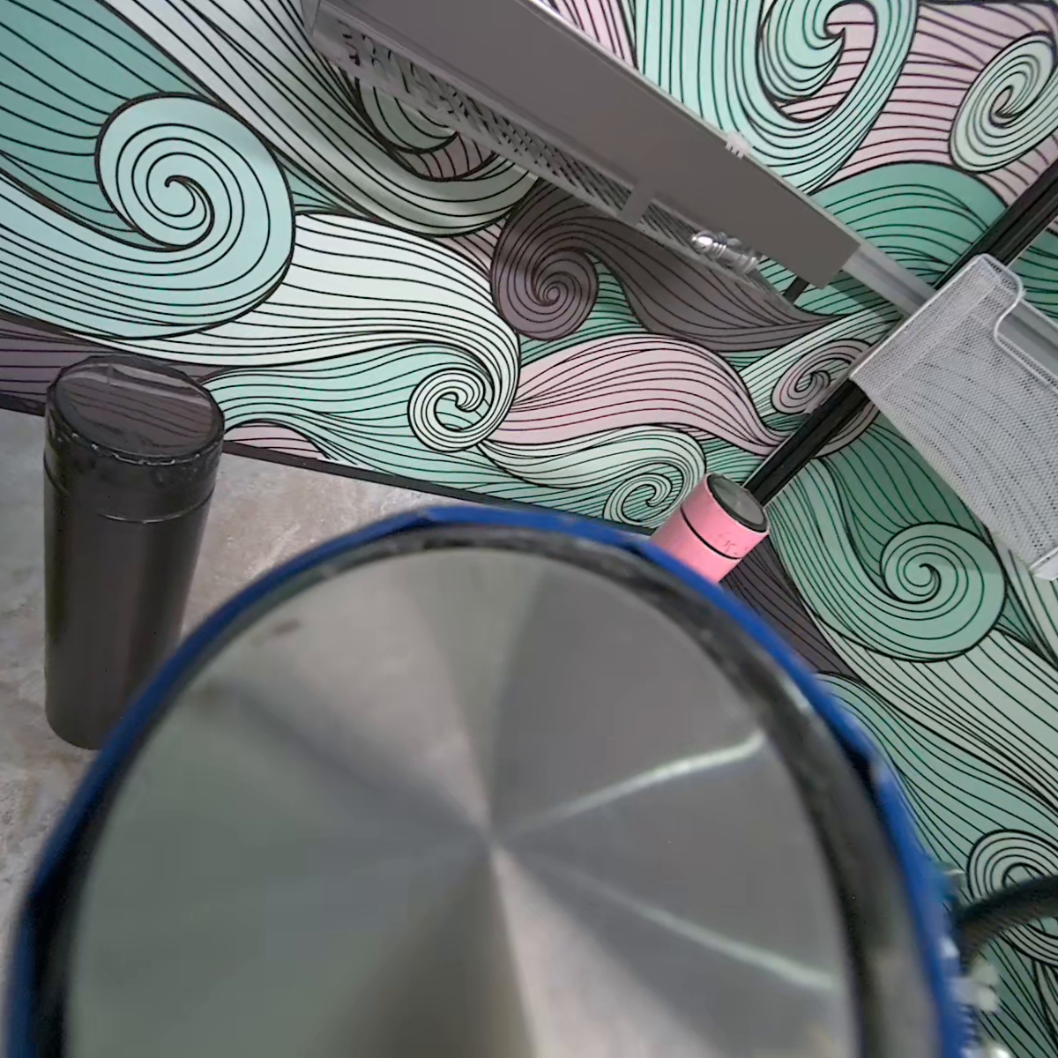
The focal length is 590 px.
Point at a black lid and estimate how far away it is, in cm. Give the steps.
Position in the image: (130, 416)
Opposite edges: (134, 355), (134, 519)
Span in the image = 519 - 355 = 164 px
Actual span: about 6.7 cm
Distance = focal length * actual span / span in the image = 590 * 6.7 / 164 = 24.1 cm
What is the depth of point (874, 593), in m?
0.729
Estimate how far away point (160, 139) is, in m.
0.422
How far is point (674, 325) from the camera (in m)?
0.651
